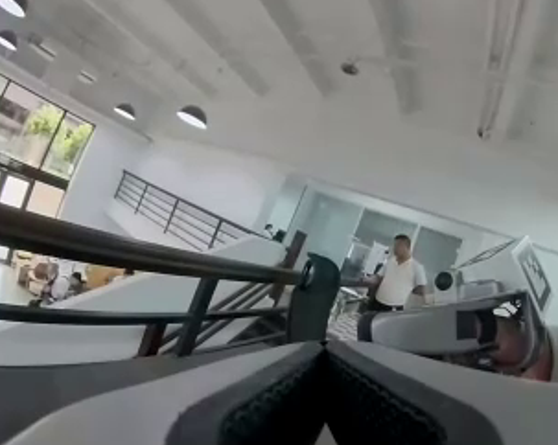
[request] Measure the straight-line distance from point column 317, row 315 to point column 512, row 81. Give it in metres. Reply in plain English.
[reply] I'd say 2.90 m.
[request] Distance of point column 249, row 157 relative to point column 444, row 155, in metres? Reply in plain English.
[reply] Close to 3.61 m.
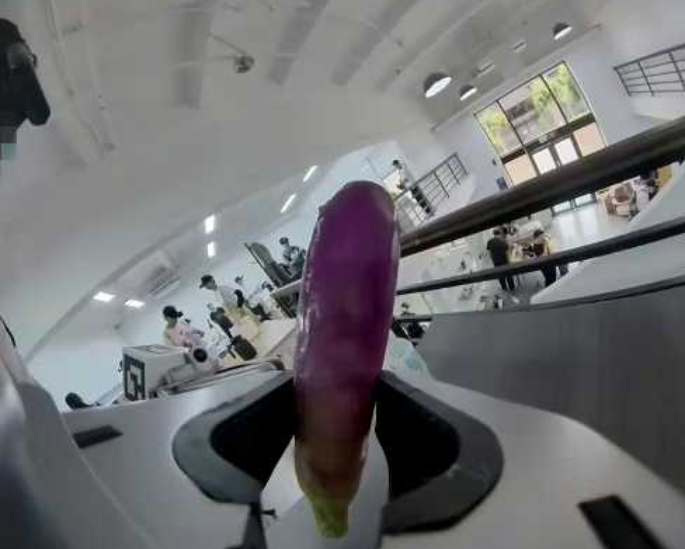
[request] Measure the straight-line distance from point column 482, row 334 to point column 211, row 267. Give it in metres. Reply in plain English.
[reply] I'd say 7.13 m.
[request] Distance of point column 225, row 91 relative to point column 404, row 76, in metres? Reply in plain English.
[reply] Close to 4.39 m.
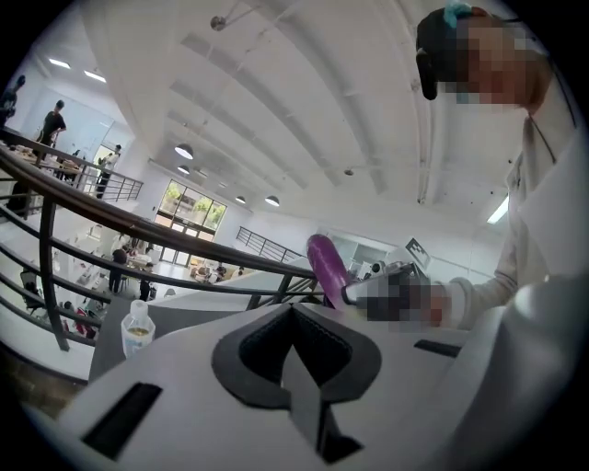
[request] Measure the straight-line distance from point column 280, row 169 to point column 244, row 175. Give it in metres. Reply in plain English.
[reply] I'd say 2.28 m.
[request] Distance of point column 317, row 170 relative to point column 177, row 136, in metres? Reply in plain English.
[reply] Close to 5.81 m.
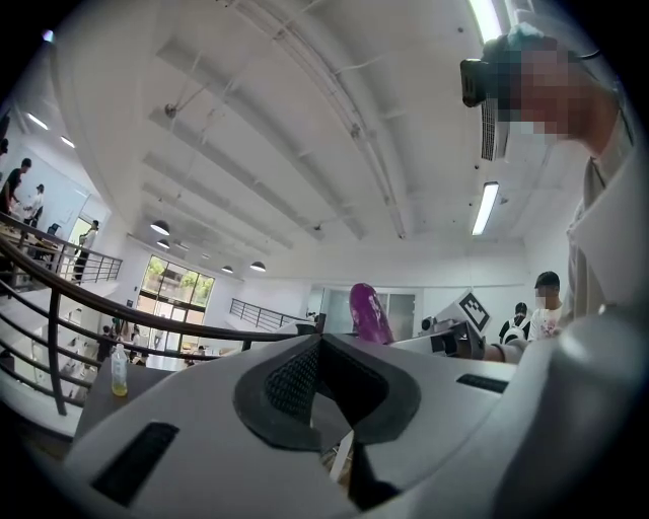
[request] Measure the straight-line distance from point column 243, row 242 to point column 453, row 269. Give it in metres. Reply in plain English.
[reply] I'd say 6.96 m.
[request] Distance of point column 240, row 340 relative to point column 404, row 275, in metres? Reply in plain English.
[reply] Close to 3.67 m.
